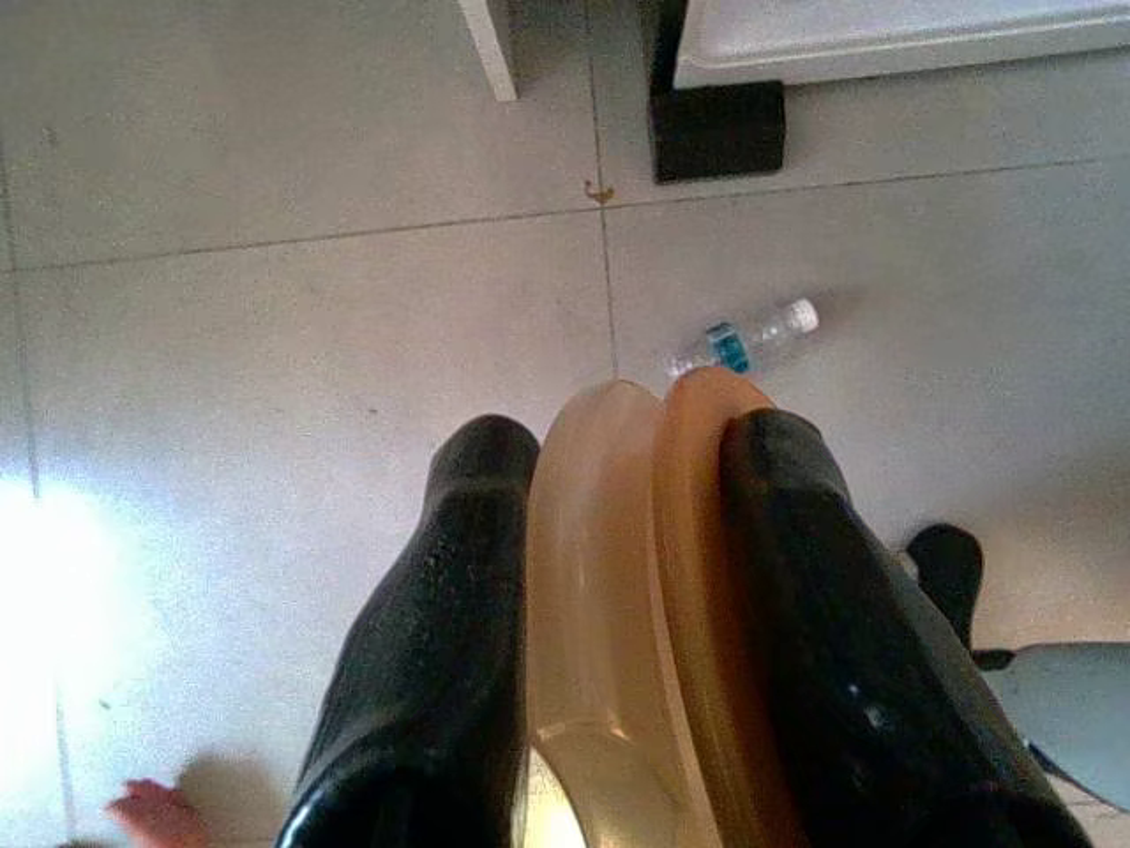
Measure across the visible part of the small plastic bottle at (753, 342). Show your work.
Actual size ≈ 13.7 cm
Endpoints: (666, 368), (818, 323)
Size in pixels = √((818 − 666)² + (368 − 323)²) = 159 px
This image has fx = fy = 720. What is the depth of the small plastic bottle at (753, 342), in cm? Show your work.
Depth = focal length × actual size / size in pixels = 720 × 13.7 / 159 = 62.0 cm
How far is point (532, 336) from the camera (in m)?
0.65
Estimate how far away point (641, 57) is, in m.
0.62
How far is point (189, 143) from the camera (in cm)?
67.0
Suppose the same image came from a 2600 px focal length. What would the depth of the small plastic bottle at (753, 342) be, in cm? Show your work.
Depth = focal length × actual size / size in pixels = 2600 × 13.7 / 159 = 224.0 cm
